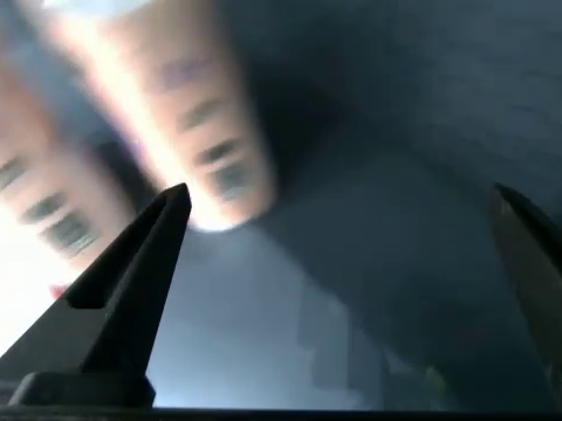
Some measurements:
For this image, is the spot at pixel [341, 191] less than 200 mm away from the camera? Answer: no
Can you tell how much farther the camera is from the spot at pixel [415, 117] than from the spot at pixel [26, 135]? Roughly is fine. Use a full sentence. Answer: Seen from the camera, the spot at pixel [415, 117] lies further off than the spot at pixel [26, 135] by about 77 mm.
Need depth of the spot at pixel [324, 306] from the camera. Roughly is fine. Use a full sentence. Answer: The camera's distance to the spot at pixel [324, 306] comes out to 275 mm.
